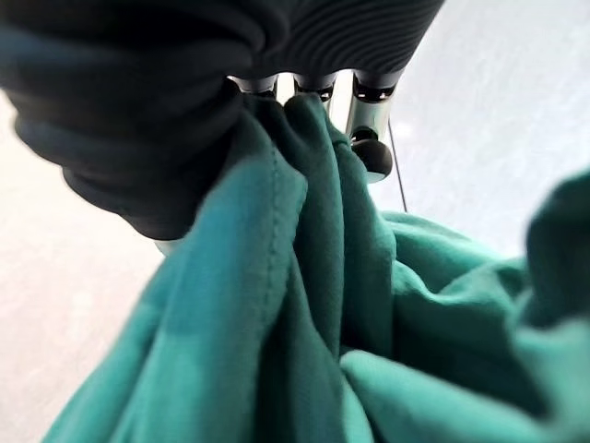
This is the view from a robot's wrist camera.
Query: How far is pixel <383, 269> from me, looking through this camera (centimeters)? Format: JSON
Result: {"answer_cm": 7.6}
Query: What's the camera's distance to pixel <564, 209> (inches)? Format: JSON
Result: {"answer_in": 2.6}
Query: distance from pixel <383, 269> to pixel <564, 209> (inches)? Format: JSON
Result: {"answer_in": 1.7}
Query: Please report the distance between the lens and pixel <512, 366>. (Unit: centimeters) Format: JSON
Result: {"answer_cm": 6.9}
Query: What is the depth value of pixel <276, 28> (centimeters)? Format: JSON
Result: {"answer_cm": 5.6}
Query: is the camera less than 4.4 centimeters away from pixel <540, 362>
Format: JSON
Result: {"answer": false}
